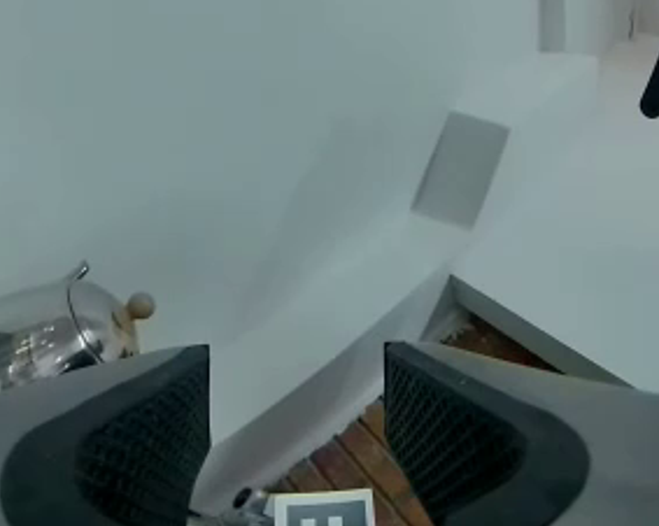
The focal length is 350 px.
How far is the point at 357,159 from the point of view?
60.3 centimetres

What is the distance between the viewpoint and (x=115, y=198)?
1.293ft

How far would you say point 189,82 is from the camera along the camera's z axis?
1.219 feet

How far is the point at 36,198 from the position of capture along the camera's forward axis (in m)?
0.334

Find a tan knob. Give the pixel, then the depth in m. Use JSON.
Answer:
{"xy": [140, 306], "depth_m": 0.278}

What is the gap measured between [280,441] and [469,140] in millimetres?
671

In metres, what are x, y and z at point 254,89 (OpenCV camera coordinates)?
(-0.101, -0.234, 0.427)

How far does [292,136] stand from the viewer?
501mm

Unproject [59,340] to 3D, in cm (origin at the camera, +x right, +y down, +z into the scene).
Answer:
(-20.2, 7.0, 23.0)

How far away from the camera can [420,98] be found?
62.2 centimetres

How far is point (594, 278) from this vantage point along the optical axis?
23.22 inches

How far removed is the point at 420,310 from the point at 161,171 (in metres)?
0.523

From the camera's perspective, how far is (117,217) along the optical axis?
1.341 feet

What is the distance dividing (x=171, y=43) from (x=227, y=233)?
287 mm

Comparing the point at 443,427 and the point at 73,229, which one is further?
the point at 73,229

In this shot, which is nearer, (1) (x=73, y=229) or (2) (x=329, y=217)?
(1) (x=73, y=229)

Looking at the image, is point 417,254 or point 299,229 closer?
point 299,229

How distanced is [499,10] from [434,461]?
3.002 ft
